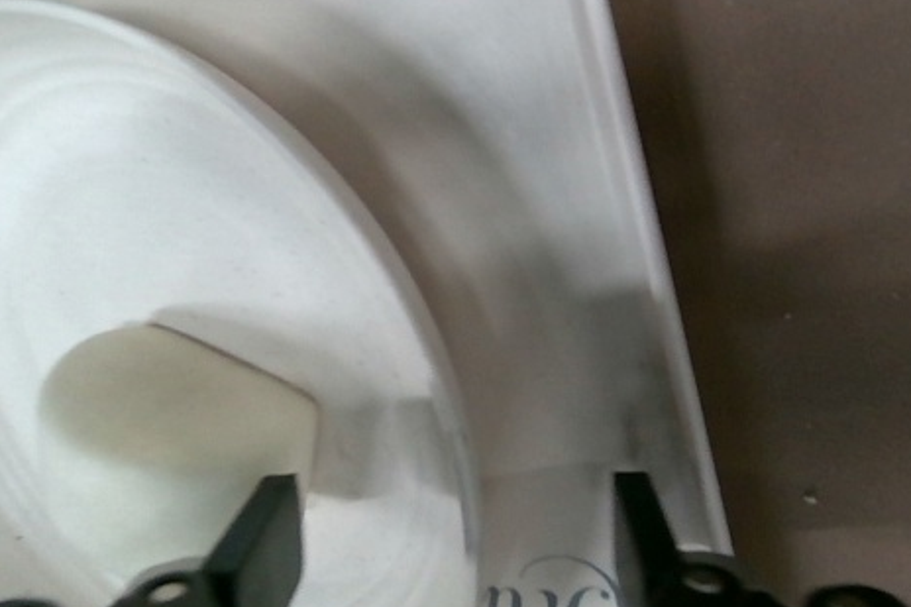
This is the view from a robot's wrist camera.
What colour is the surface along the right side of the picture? The surface along the right side is brown.
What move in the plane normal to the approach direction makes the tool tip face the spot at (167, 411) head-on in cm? left by 6.2 and up by 2.0
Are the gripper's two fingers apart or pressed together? Apart
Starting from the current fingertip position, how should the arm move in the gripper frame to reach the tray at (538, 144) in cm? right by 1.7, up by 7.7 and back by 1.2
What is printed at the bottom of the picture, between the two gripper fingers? Grey-blue lettering with a curved line above it
